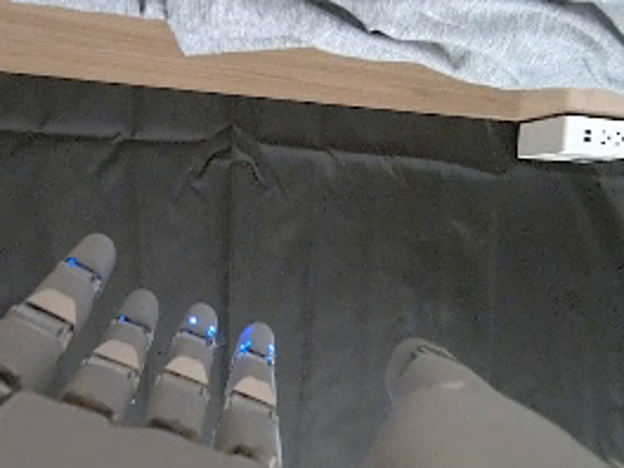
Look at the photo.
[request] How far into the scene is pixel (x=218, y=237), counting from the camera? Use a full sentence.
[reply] From the viewpoint of this photo, pixel (x=218, y=237) is 54.8 centimetres away.
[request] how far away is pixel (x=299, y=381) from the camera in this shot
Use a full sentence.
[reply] The estimated depth of pixel (x=299, y=381) from the camera is 59.9 centimetres.
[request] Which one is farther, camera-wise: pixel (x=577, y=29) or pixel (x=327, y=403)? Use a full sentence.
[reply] Out of pixel (x=577, y=29) and pixel (x=327, y=403), the one further from the camera is pixel (x=327, y=403).
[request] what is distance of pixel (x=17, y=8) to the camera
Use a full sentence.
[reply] Pixel (x=17, y=8) has a depth from the camera of 32.0 centimetres.
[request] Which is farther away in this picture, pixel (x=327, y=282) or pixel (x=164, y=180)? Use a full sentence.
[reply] Measured from the camera, the farther of pixel (x=327, y=282) and pixel (x=164, y=180) is pixel (x=327, y=282).
